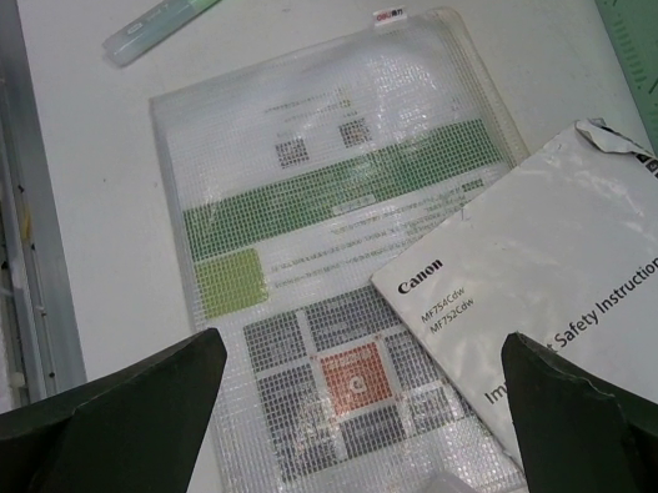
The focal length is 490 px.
What lateral correction lines the TCP up with the white booklet @ column 594, row 252? Tell me briefly.
=> Something like 12.7 cm to the right.
Along the viewing direction, how far away is the white booklet @ column 594, row 252? Tell me briefly.
=> Roughly 27.9 cm.
